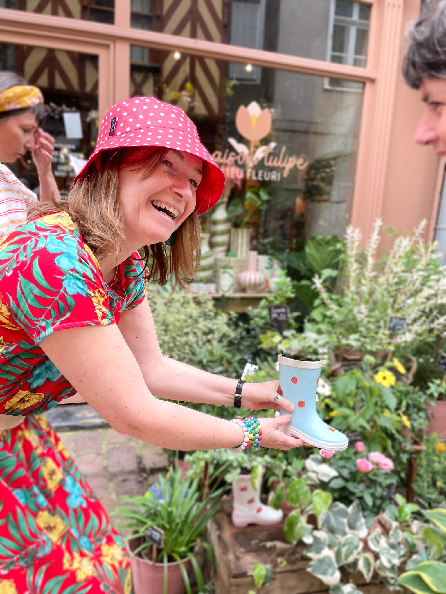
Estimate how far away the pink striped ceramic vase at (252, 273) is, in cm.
356.6
